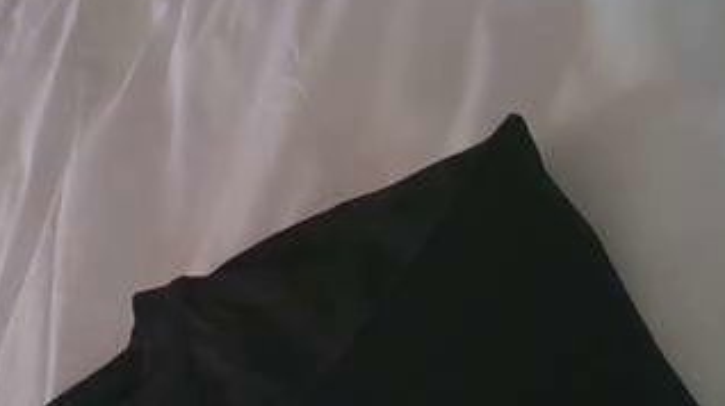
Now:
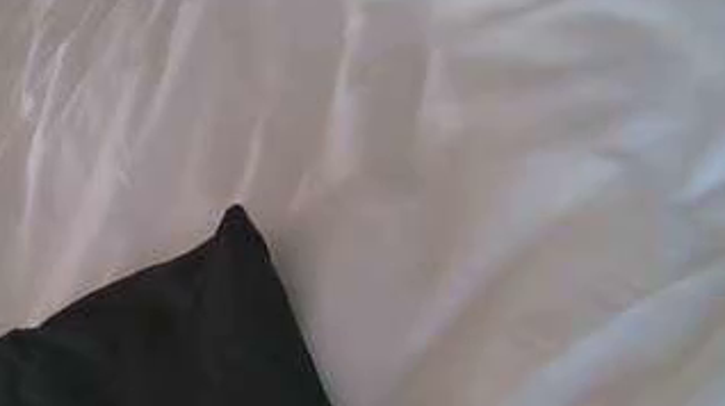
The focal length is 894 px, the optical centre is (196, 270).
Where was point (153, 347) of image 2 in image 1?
[376, 306]
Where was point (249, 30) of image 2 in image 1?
out of view
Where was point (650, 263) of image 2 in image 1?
out of view
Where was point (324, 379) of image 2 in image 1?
[660, 363]
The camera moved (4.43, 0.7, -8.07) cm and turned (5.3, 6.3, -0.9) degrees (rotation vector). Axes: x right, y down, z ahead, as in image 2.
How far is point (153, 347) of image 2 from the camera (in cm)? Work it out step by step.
Same point in image 1: (376, 306)
Lens distortion: small
Without the rotation = (376, 306) rotated by (-5.3, -6.3, 0.9) degrees = (275, 390)
Parallax in x = 275 - 153 = 122 px
Pixels from centre = 275 - 196 = 79 px
Depth = (focal length * move right - pixels from centre * move ahead) / parallax = (894 * 4.43 - 79 * (-8.07)) / 122 = (3960.42 - (-637.53)) / 122 = 4597.95 / 122 = 37.7 cm
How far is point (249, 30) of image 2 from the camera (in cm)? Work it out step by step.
Same point in image 1: out of view, so can't triangulate
Depth ≈ 53.8 cm
